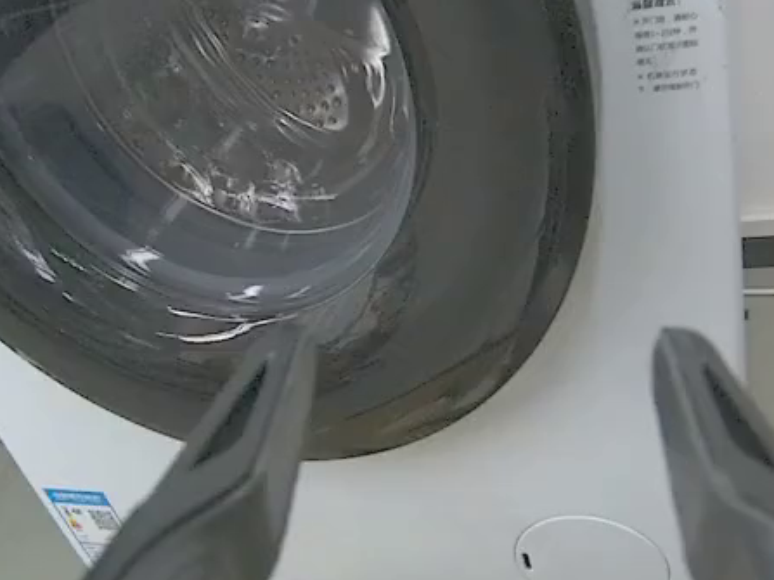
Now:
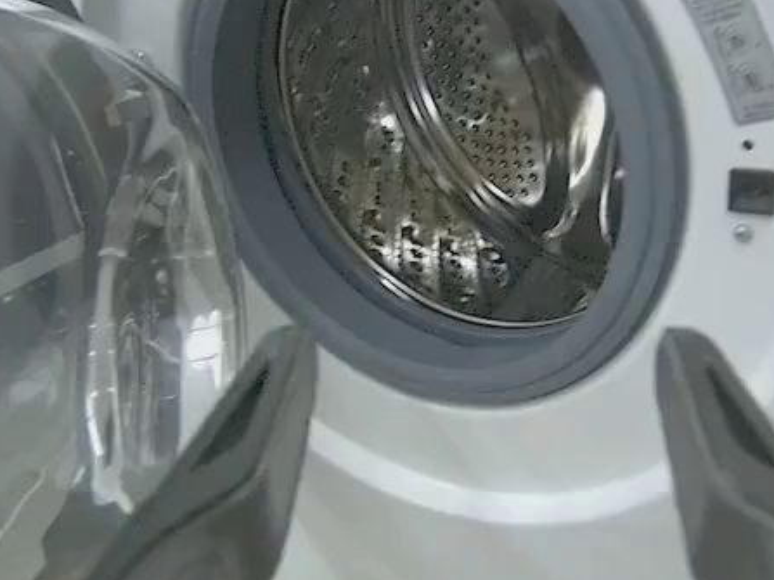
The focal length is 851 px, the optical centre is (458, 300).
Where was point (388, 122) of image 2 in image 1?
[181, 71]
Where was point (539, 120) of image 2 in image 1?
[329, 46]
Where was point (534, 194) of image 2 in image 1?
[341, 120]
